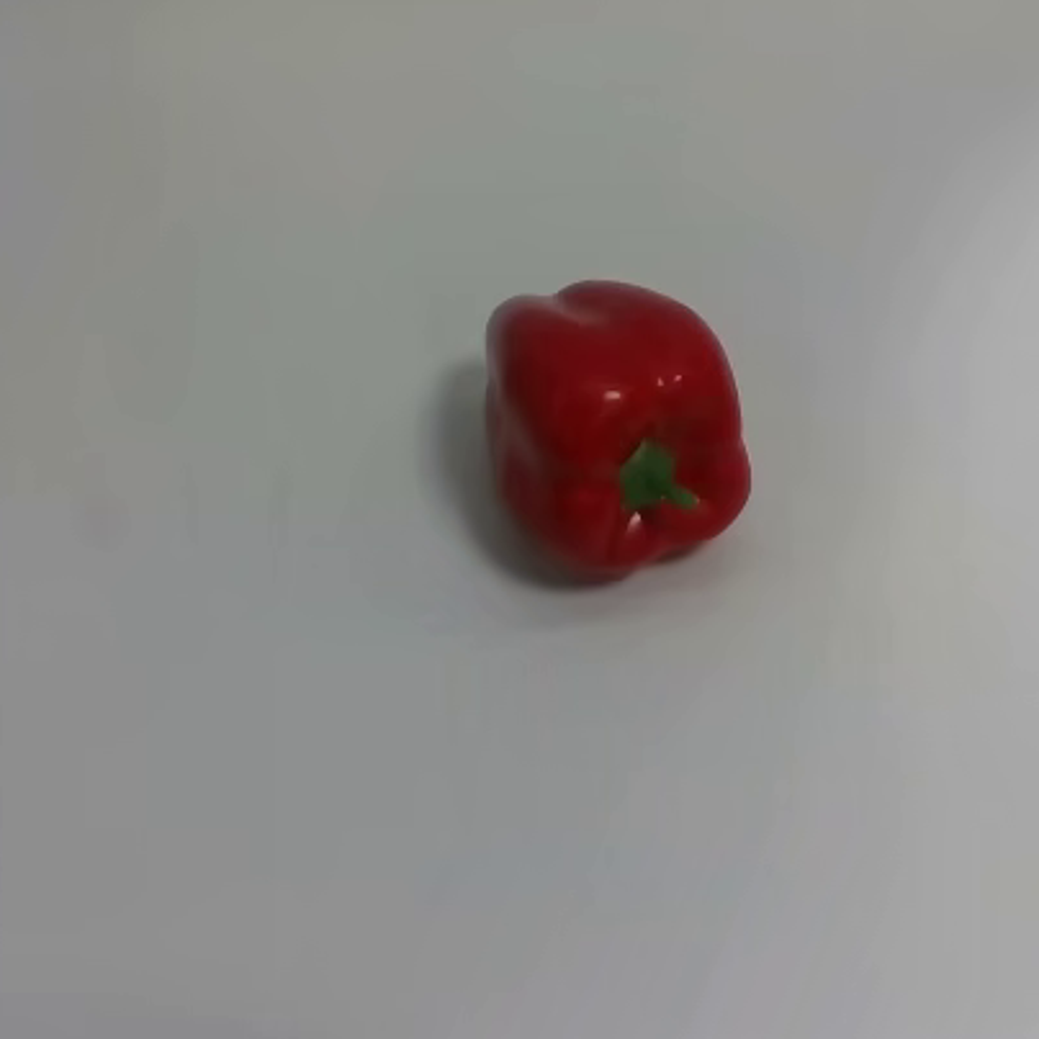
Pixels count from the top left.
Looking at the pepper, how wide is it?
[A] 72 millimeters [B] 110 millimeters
A
